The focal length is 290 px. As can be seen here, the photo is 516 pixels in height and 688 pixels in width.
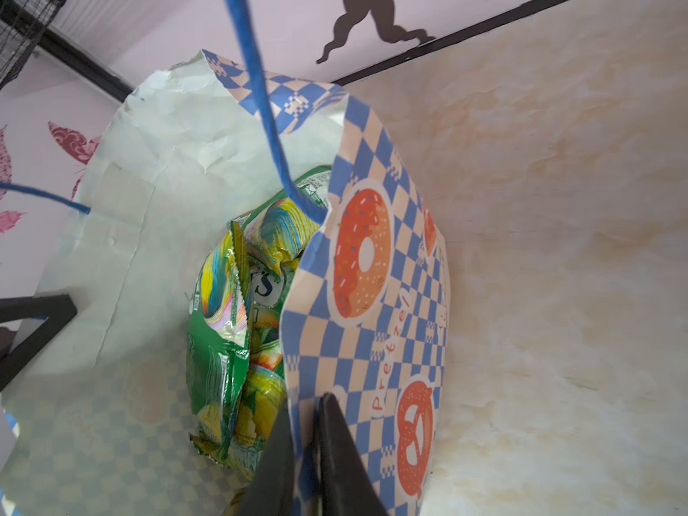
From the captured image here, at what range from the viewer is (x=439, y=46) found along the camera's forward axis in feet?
1.460

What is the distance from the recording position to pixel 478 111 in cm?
36.4

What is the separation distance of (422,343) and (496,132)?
27.5 centimetres

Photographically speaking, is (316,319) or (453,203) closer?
(316,319)

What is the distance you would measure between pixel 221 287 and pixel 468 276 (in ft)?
0.798

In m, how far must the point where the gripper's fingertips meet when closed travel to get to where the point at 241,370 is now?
0.113

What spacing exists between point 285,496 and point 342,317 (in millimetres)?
48

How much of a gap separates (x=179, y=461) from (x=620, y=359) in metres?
0.347

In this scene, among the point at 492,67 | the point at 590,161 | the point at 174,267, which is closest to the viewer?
the point at 174,267

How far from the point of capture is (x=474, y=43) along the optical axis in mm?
394

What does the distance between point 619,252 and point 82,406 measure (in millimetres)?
445

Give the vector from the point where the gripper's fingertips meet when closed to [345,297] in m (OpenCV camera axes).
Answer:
(0.011, -0.035, 0.004)

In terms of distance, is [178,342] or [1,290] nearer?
[178,342]

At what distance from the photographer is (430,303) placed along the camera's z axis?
0.635 feet

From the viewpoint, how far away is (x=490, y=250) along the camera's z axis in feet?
1.027

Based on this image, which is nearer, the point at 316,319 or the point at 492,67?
the point at 316,319

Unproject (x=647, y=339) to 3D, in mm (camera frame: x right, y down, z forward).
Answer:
(221, 55, 245)

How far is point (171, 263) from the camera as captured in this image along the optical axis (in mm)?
253

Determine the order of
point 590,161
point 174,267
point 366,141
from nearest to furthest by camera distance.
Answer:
point 366,141 → point 174,267 → point 590,161

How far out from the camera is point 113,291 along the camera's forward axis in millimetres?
215

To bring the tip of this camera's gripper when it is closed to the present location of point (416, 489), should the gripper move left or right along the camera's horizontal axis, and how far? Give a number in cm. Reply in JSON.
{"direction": "right", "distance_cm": 5.0}

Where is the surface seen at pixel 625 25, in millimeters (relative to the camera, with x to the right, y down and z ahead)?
(277, -216, 317)

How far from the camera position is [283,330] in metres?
0.075

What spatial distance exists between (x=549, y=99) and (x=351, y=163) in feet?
1.104

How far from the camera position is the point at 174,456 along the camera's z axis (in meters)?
0.223

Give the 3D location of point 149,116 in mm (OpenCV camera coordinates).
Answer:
(-147, -100, 199)

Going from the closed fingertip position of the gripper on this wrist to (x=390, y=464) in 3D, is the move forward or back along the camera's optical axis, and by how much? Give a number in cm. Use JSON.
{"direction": "forward", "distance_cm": 4.0}
